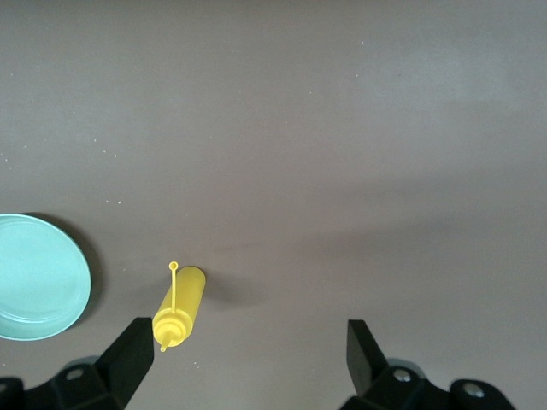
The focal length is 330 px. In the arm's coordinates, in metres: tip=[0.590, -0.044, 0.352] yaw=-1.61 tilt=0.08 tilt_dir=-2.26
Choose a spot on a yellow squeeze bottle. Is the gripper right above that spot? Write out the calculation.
Yellow squeeze bottle: pixel (173, 320)
Going straight down, the gripper lands at: (251, 207)
Offset right in the image ≈ -0.091 m
Offset up in the image ≈ -0.104 m
Image right, in the arm's axes = (cos(yaw), sin(yaw)) = (cos(-1.61), sin(-1.61)) = (-0.039, -0.999)
Image up, in the arm's axes = (-sin(yaw), cos(yaw)) = (0.999, -0.039)
Move = offset right × image right + offset up × image up = -0.091 × (-0.039, -0.999) + (-0.104) × (0.999, -0.039) = (-0.100, 0.095) m
New position = tip + move = (0.590, -0.044) + (-0.100, 0.095) = (0.490, 0.051) m
Length of the move = √((-0.100)² + 0.095²) = 0.138 m
Lined up (within 0.02 m)? 0.138 ≥ 0.02, so no
